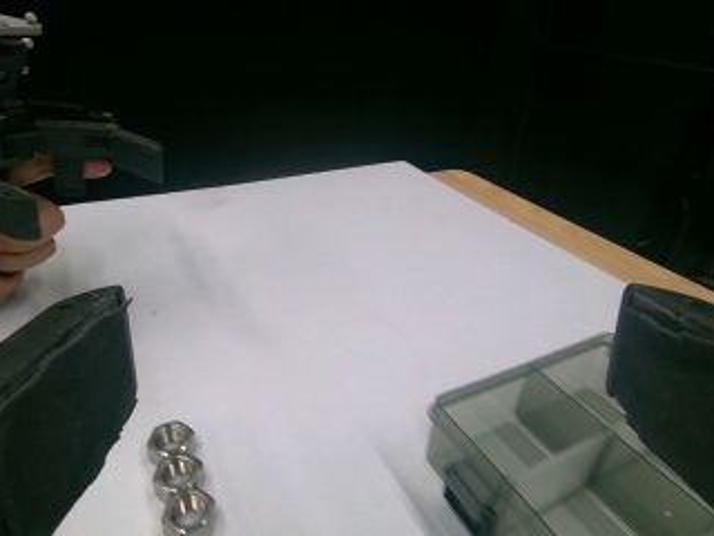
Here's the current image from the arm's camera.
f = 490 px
Calculate the distance from the box near (567, 458) to the spot at pixel (538, 383). Report lengths in metres. Reply in plain English.

Just about 0.048 metres.

Calculate the distance from the spot at pixel (393, 458) to the spot at pixel (460, 320). Report lengths in metres. Reply in plain English.

Just about 0.135 metres.

Calculate the distance from the spot at pixel (74, 291) to the spot at pixel (661, 157). Report lengths in metres. Reply in plain English.

Just about 1.408 metres.

Calculate the distance from the spot at pixel (585, 494) to the spot at pixel (295, 409). Report lengths in metres. Reply in plain English.

Just about 0.151 metres.

